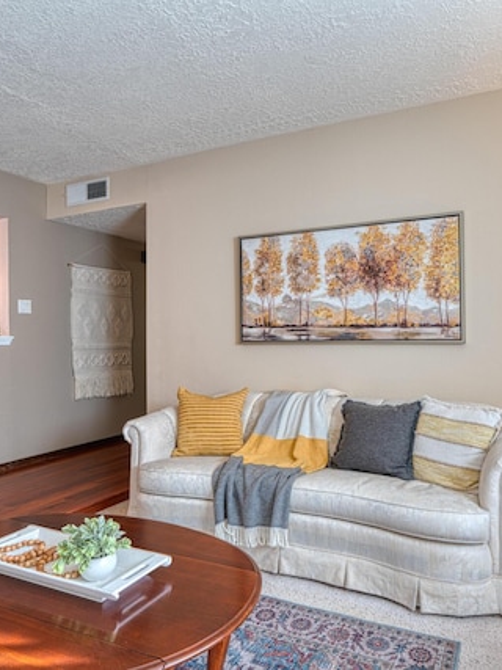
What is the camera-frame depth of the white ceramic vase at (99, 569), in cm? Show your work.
Edge pixels: (80, 574), (116, 563)
Real span parallel to the image plane ≈ 10.9 cm
Apparent span = sqrt((116 - 80)^2 + (574 - 563)^2) = 38 px
Focal length ≈ 490 px
Depth = focal length * real span / apparent span = 490 * 10.9 / 38 = 140.6 cm
